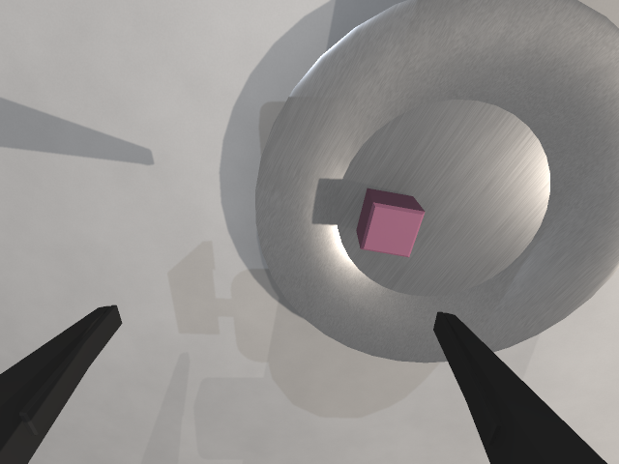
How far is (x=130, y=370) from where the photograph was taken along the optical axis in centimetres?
25.0

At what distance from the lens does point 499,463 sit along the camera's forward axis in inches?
2.77

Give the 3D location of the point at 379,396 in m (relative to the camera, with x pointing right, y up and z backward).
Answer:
(0.054, -0.127, -0.252)

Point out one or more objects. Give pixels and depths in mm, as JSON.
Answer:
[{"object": "cube", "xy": [389, 222], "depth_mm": 159}, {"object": "plate", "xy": [471, 156], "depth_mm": 170}]

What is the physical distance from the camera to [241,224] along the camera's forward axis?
7.68 inches

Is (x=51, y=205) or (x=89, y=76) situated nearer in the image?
(x=89, y=76)

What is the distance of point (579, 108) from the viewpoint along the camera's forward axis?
5.99 inches

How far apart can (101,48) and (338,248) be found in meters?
0.158

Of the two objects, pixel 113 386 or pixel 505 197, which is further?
pixel 113 386

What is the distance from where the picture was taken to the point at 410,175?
0.574ft

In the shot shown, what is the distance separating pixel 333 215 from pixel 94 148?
0.136 meters

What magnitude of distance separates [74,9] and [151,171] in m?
0.079

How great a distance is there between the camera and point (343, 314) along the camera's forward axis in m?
0.204

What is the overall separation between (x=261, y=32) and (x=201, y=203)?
0.309 ft

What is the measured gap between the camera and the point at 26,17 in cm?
15.4

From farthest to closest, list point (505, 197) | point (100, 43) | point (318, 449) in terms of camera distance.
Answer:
point (318, 449) > point (505, 197) > point (100, 43)

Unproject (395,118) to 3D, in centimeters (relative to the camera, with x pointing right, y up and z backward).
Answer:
(4.3, 5.7, -16.3)

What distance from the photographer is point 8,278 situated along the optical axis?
0.218m
